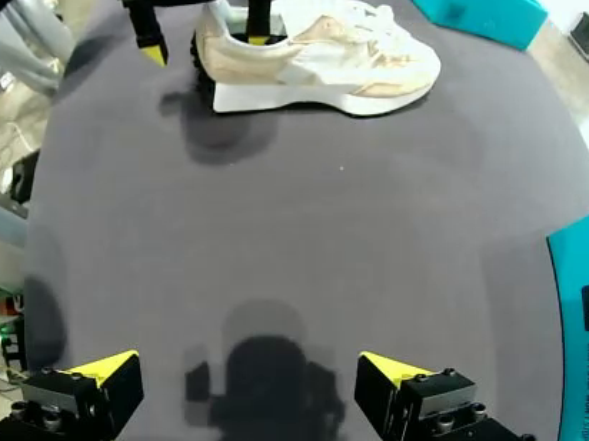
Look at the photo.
1. Depth reading at the spot at <273, 393> in cm? Roughly is fine. Spell it out.
twenty-two centimetres
2. For this image, determine the depth of the spot at <275, 403>. Answer in cm. Roughly is fine. Spell it out.
twenty-two centimetres
3. How far off is the spot at <212, 261> from whoever took this picture in cm? Roughly is fine. Spell it out.
twenty-six centimetres
4. Depth of the spot at <163, 29> minus depth of the spot at <308, 23> in cm? Roughly is fine. Spell it out.
fourteen centimetres
5. In terms of distance from the camera, does the spot at <362, 130> exceed the spot at <196, 7>?
no
6. If you measured straight from the spot at <212, 261> to the spot at <196, 7> with a ruler, what would you get in cm? Roughly is fine. Spell it out.
forty-three centimetres
